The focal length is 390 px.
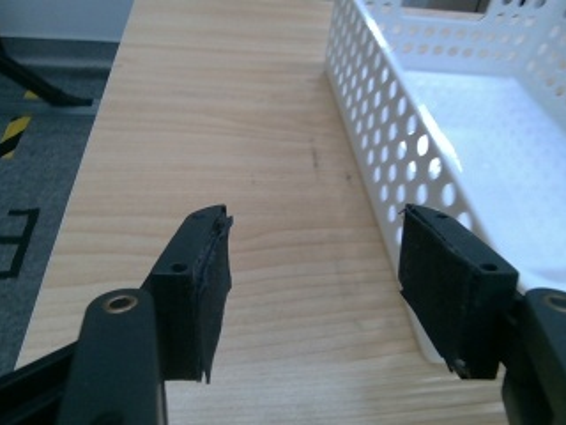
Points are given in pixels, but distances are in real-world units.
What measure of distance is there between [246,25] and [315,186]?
0.754 ft

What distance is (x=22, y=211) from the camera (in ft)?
3.016

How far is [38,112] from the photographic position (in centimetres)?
116.2

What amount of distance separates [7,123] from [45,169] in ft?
0.818

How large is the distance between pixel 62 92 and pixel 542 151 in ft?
4.216

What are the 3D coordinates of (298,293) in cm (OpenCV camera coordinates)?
(0.8, 4.1, 19.6)

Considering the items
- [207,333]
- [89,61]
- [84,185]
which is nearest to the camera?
[207,333]

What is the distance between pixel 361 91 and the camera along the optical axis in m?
0.243

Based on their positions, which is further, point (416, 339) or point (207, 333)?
point (416, 339)

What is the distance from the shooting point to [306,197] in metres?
0.241

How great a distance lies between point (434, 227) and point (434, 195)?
7.5 centimetres

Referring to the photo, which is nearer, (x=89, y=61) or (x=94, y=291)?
(x=94, y=291)

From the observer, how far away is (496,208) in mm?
254

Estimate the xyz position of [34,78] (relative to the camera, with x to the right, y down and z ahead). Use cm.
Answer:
(-73.6, -39.6, 111.6)

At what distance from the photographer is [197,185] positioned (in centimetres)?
23.7

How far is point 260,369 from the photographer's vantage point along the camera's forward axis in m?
0.169

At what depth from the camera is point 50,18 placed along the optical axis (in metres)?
1.163

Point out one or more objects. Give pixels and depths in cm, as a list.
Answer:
- basket wall [395,140]: 19.6 cm
